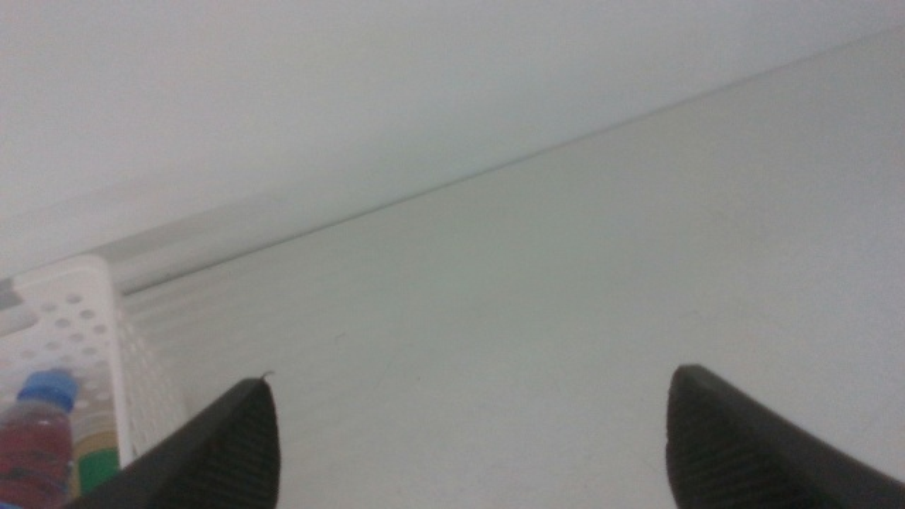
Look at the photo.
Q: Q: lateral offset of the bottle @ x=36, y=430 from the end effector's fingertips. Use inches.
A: 10.1 inches left
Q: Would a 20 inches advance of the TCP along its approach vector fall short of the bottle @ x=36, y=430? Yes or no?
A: No
